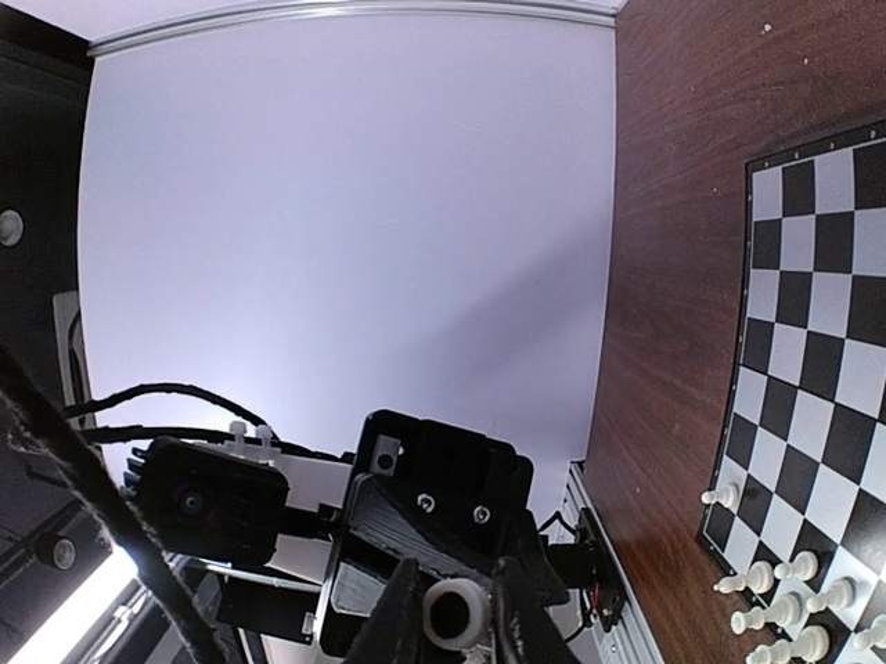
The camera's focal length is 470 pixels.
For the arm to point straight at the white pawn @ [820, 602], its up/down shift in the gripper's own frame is 8.3 centimeters down.
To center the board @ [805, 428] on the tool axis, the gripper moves 18.9 centimeters right and 4.2 centimeters down.
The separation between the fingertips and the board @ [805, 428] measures 21.7 centimeters.
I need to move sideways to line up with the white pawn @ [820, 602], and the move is 16.5 centimeters right.
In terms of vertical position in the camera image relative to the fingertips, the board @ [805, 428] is further up.
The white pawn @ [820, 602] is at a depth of 14.0 centimeters.
